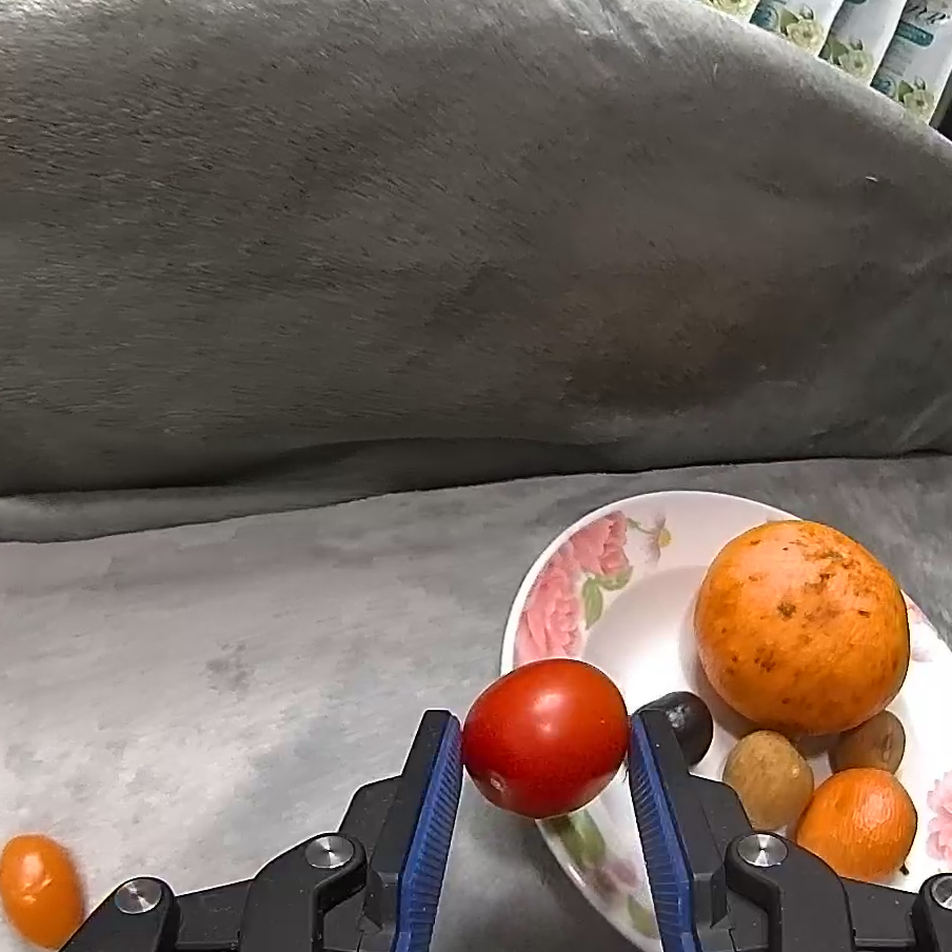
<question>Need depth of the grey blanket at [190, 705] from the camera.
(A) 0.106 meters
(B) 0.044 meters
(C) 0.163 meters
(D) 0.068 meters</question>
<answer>(C) 0.163 meters</answer>
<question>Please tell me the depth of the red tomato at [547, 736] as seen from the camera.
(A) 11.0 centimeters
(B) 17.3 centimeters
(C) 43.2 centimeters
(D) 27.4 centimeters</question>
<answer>(A) 11.0 centimeters</answer>
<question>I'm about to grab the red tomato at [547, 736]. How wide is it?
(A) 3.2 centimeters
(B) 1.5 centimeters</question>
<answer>(A) 3.2 centimeters</answer>
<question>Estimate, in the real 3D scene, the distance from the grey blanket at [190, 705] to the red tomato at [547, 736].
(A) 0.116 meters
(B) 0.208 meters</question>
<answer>(A) 0.116 meters</answer>
